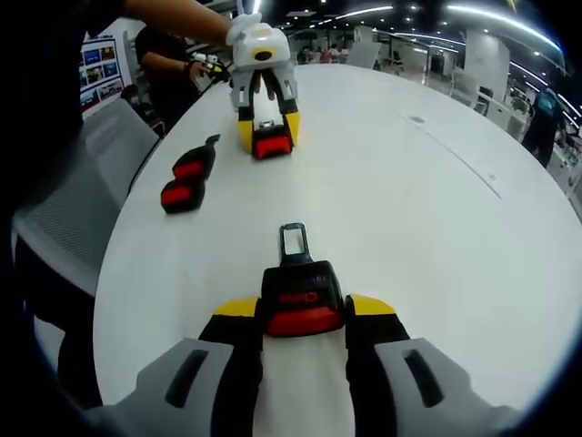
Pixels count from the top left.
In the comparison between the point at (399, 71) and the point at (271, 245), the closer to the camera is the point at (271, 245).
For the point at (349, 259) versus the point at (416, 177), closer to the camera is the point at (349, 259).
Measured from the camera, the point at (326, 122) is 0.326 m away.
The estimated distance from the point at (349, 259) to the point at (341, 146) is 0.179 m.
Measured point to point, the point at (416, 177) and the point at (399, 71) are 5.465 m apart.
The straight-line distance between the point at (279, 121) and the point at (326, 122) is 0.092 m.
